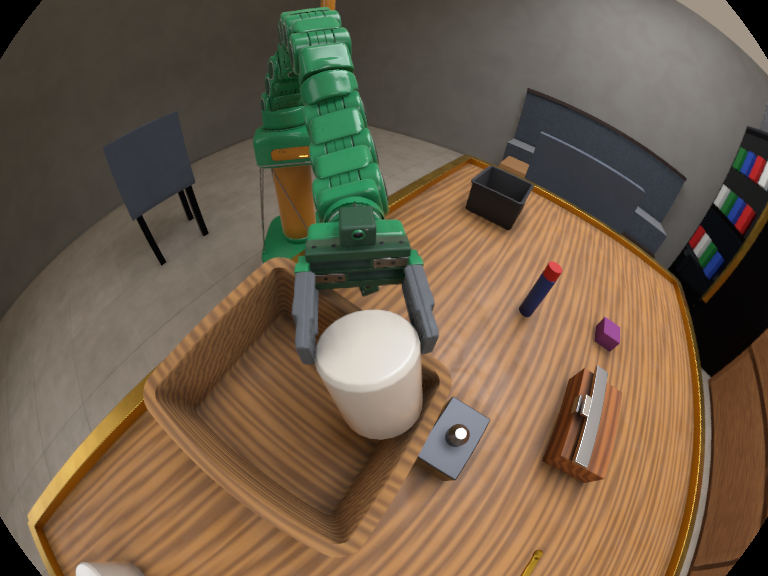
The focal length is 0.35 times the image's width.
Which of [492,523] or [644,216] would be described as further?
[644,216]

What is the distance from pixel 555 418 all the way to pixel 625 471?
20.1 cm

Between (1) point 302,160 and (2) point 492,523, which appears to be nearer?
(2) point 492,523

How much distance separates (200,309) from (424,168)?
2.44 metres

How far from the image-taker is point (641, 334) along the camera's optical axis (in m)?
0.45

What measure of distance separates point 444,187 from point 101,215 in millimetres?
3781

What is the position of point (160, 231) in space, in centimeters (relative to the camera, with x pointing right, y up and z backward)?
(-192.9, 48.8, -172.8)

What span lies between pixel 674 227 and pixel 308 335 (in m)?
3.80

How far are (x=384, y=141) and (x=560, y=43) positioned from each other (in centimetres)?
252.8

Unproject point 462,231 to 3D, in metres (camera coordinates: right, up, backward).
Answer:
(0.190, 0.137, -0.624)

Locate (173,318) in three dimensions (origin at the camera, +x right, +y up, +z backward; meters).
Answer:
(-1.218, -0.176, -1.221)

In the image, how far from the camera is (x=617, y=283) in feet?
1.85

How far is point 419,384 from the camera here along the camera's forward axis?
206 mm

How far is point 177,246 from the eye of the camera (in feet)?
5.30

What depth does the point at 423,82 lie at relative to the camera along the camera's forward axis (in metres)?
2.75

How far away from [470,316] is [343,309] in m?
0.27

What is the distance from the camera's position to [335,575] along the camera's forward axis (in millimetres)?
183

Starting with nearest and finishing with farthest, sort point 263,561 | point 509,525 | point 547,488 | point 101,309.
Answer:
point 263,561 < point 509,525 < point 547,488 < point 101,309

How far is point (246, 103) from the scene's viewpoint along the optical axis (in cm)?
280.7

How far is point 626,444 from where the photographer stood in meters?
0.28

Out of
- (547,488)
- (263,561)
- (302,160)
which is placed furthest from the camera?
(302,160)

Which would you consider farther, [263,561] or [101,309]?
[101,309]

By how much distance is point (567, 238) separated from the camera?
0.67 metres
